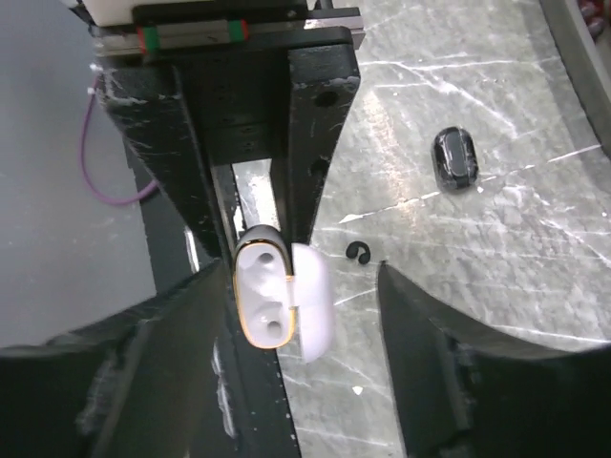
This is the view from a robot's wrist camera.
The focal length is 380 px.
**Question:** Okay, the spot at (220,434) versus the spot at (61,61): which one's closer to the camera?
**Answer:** spot at (220,434)

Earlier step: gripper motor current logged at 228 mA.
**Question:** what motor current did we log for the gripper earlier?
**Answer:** The gripper motor current was logged at 228 mA.

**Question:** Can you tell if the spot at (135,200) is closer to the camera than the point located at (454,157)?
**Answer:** no

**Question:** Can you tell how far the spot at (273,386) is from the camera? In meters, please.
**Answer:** 0.392

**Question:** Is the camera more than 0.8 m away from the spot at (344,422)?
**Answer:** no

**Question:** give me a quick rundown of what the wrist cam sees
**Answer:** A black gripper-like mechanism is over a grey marbled surface, with a white piece that has two holes at its tip. A small glossy black object and a tiny curled black piece lie on the surface, and part of a grey container edge shows at the top right. Two blurry dark fingers are in the foreground, and a thin purple cable is on the left.

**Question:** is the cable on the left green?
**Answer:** No, it's purple.

